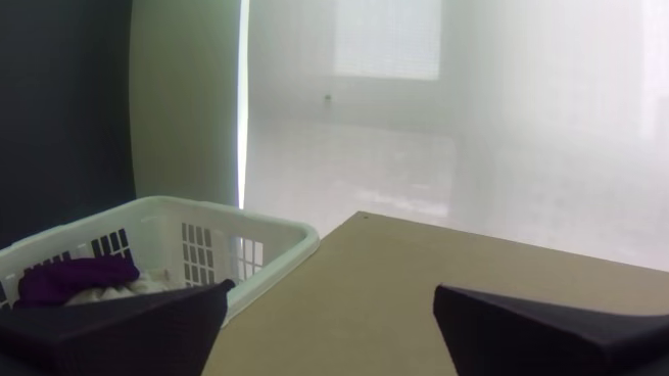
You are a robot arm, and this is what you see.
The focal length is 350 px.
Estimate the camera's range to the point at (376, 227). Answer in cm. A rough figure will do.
Looks like 45 cm.
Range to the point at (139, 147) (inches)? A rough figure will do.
Looks like 44 in.
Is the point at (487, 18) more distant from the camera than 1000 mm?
No
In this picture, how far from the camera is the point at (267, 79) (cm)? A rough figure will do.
Roughly 78 cm.
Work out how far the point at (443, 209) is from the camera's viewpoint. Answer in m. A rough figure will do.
The depth is 0.68 m.
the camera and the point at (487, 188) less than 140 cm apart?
Yes
